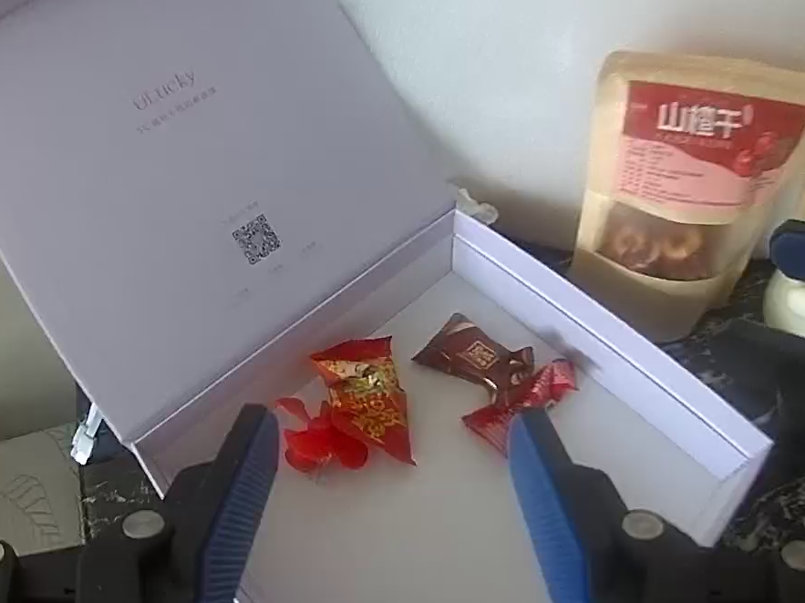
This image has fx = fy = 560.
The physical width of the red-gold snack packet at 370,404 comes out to 4.0cm.
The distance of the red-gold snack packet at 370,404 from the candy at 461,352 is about 6.5cm.
